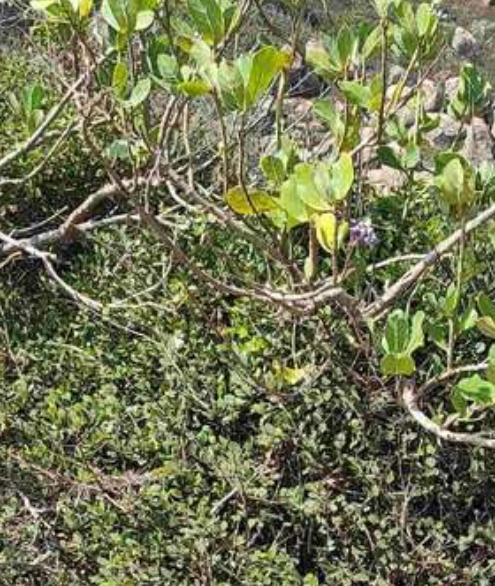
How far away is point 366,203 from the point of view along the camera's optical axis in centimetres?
351

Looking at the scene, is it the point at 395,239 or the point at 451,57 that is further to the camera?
the point at 451,57

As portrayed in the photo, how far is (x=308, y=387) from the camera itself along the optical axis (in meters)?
3.14

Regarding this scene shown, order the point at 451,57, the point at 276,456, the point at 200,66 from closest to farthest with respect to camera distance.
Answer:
the point at 200,66
the point at 276,456
the point at 451,57

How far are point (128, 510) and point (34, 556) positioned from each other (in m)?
0.33

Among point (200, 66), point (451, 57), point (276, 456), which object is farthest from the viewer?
point (451, 57)

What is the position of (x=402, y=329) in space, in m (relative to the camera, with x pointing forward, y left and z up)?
(2.87, -0.35, -0.08)

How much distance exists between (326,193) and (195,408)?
0.89 meters

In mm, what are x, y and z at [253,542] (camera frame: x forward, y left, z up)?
(3191, -16, -631)

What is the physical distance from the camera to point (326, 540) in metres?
3.18

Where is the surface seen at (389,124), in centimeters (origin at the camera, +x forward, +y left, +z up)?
(369, -42, 49)

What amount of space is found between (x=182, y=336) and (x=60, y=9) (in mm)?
938

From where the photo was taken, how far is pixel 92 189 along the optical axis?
15.3ft

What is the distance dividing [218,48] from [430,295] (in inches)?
32.9

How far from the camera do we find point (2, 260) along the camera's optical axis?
411cm

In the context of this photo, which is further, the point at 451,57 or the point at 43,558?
the point at 451,57

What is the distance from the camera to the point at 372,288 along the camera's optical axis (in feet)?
10.3

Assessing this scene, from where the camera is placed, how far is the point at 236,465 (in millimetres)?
3158

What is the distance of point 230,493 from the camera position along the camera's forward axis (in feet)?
10.3

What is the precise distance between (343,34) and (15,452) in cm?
144

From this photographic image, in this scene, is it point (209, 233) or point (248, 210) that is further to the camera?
point (209, 233)

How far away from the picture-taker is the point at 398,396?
10.0 feet

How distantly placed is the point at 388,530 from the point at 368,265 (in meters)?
0.70
